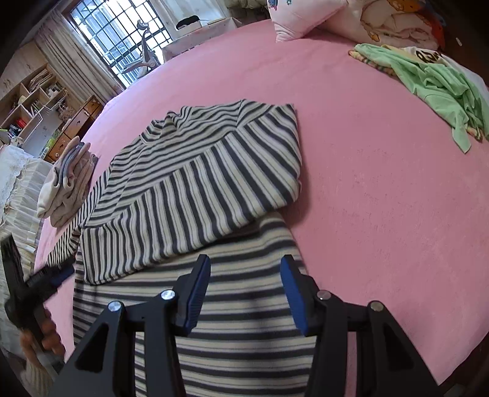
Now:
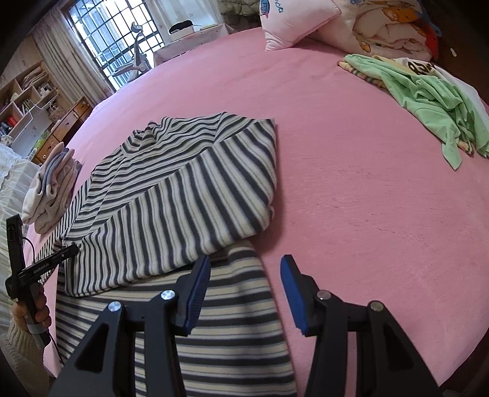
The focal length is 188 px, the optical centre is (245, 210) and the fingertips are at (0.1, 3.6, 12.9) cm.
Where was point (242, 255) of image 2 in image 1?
[273, 225]
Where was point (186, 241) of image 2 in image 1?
[217, 217]
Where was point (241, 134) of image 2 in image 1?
[264, 118]
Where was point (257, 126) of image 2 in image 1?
[279, 110]
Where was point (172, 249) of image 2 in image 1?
[202, 225]
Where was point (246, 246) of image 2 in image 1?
[277, 217]
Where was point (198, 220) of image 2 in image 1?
[228, 197]
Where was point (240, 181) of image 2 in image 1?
[269, 159]
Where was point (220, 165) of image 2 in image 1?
[247, 146]
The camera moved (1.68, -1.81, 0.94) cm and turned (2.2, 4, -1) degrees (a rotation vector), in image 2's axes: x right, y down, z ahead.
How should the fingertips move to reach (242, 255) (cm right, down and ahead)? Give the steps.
Same point in image 1: (273, 225)
Lens distortion: small
With the camera's turn undone = (273, 225) rotated by (-2.2, -4, 1) degrees = (259, 233)
Shift in y = 233 - 255 = -22 px
Pixels from centre = 233 - 210 = 23 px
Depth = (focal length · move down - pixels from centre · move ahead) / shift = (188 · (-1.81) - 23 · 0.94) / (-22) = (-340.28 - 21.62) / (-22) = -361.9 / (-22) = 16.4 cm
Right of the camera = (x - centre x) · depth / focal length = (242 - 245) · 16.4 / 188 = -0.3 cm
Down from the camera = (y - centre y) · depth / focal length = (255 - 210) · 16.4 / 188 = 3.9 cm
From the fingertips = (right, down, depth) - fingertips = (-0.3, 3.9, 16.4) - (0.1, 3.6, 12.9) = (-0.4, 0.3, 3.5) cm
Between the fingers? no
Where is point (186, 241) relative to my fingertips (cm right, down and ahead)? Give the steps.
Same point in image 1: (217, 217)
Lens distortion: too large to triangulate
Depth ≈ 18.9 cm
Right of the camera ≈ -6.2 cm
Down from the camera ≈ 3.3 cm
From the fingertips = (right, down, depth) - fingertips = (-6.2, 3.3, 18.9) - (0.1, 3.6, 12.9) = (-6.3, -0.3, 6.0) cm
Between the fingers? no
